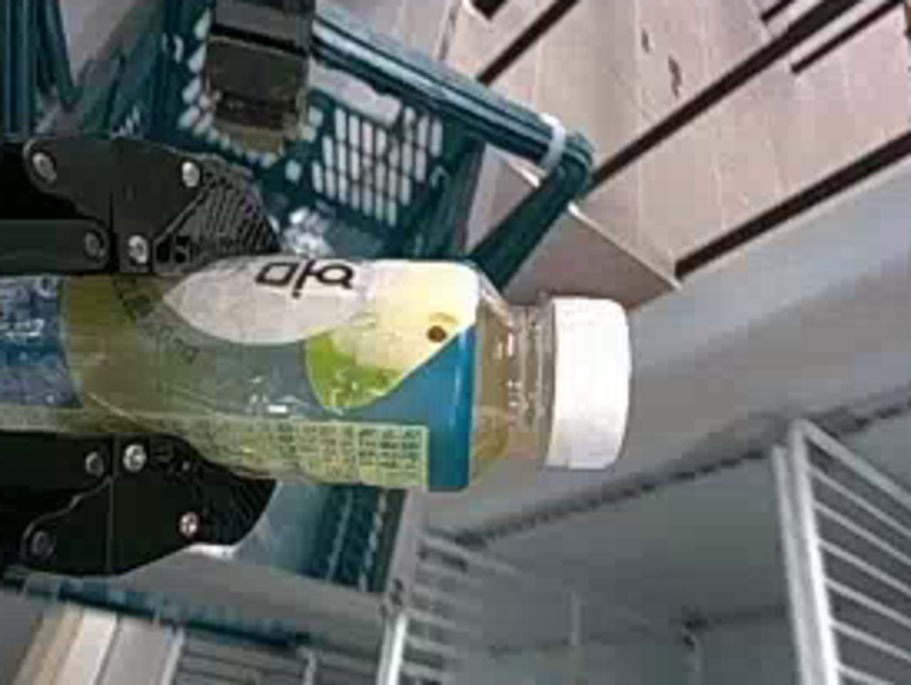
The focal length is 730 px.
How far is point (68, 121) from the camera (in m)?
0.303
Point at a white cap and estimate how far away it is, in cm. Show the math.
Pixel: (590, 320)
Edges: (586, 468), (593, 302)
Apparent size = √((593 - 586)² + (468 - 302)²) = 166 px
True size ≈ 3.8 cm
Depth = focal length · true size / apparent size = 730 · 3.8 / 166 = 16.7 cm
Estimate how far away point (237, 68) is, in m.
0.207
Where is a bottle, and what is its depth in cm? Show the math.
Pixel: (330, 370)
Edges: (260, 474), (271, 259)
Apparent size = √((271 - 260)² + (474 - 259)²) = 215 px
True size ≈ 4.8 cm
Depth = focal length · true size / apparent size = 730 · 4.8 / 215 = 16.3 cm
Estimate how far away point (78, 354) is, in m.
0.151
